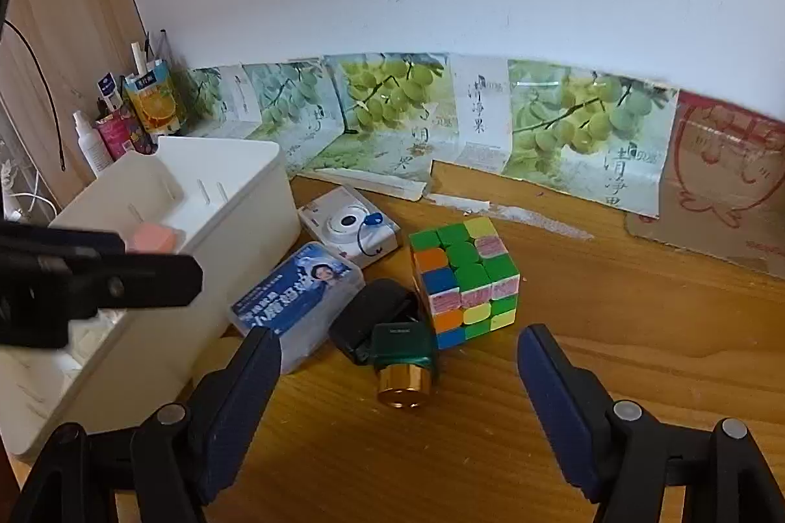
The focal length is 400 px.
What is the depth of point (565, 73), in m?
0.308
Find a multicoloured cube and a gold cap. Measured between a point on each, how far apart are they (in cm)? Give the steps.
Multicoloured cube: at (468, 280), depth ≈ 22.0 cm
Gold cap: at (403, 386), depth ≈ 20.2 cm
Difference across the image ≈ 6.5 cm
Depth difference = 22.0 - 20.2 = 1.8 cm
Straight-line distance = sqrt(difference across the image^2 + depth difference^2) = sqrt(6.5^2 + 1.8^2) = 6.7 cm
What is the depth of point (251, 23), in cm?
44.2
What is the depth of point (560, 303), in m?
0.259
